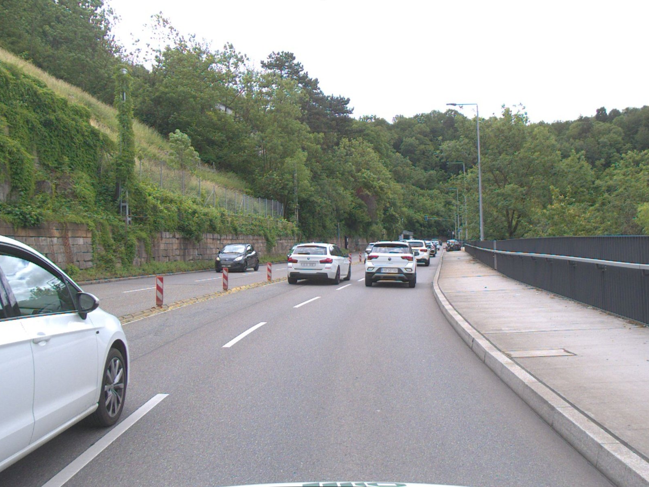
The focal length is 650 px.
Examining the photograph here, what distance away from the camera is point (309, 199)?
212 feet

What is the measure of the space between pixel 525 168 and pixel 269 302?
108 feet

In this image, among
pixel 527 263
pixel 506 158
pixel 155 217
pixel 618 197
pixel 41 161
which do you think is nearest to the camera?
pixel 527 263

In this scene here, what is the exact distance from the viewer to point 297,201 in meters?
64.0

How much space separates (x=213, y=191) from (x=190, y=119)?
2197 cm

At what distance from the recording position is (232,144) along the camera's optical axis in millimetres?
68355

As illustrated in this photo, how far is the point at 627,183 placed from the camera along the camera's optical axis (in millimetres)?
38222

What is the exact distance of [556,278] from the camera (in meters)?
15.5

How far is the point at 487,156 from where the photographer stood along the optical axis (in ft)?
164

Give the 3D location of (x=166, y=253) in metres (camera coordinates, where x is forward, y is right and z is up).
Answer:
(31.92, -7.72, -0.47)

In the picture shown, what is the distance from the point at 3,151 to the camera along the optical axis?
2125 cm

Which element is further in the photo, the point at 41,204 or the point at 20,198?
the point at 41,204

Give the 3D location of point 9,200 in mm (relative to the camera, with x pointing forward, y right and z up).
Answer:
(21748, -10491, 1357)

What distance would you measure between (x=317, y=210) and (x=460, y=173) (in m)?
13.9

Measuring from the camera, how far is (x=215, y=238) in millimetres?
38584

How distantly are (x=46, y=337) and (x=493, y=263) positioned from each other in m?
29.5

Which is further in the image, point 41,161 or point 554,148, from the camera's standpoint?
point 554,148

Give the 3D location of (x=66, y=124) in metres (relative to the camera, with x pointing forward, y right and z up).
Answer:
(26.86, -10.63, 4.66)

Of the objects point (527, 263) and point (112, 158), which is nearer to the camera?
point (527, 263)

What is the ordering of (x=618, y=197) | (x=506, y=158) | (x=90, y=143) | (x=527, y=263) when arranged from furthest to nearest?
1. (x=506, y=158)
2. (x=618, y=197)
3. (x=90, y=143)
4. (x=527, y=263)

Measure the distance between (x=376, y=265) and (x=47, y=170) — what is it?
45.1 ft

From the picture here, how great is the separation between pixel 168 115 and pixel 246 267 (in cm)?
3467

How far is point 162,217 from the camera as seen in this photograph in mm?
31474
